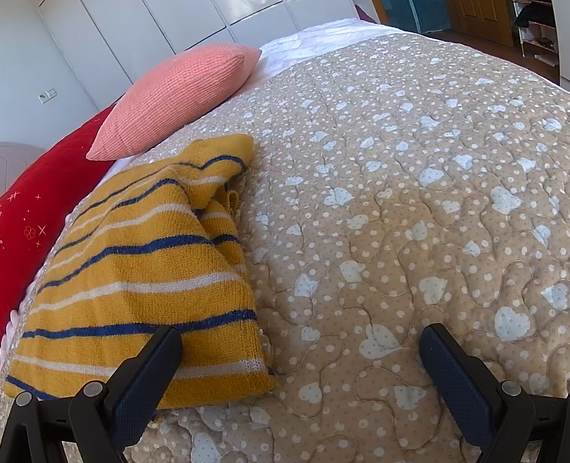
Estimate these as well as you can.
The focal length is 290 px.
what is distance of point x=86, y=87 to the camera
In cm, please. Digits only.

167.4

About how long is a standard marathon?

A marathon is about 42.2 kilometres, or 26.2 miles, long.

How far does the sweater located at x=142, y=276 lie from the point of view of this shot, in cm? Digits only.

12.5

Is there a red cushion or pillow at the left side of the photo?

Yes, there is.

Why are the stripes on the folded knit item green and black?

The stripes aren't green and black; they are navy blue and a pale whitish colour.

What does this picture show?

A gripper is over a bed with a tan quilted cover, a striped yellow knit item lying on it, and pink and red pillows nearby.

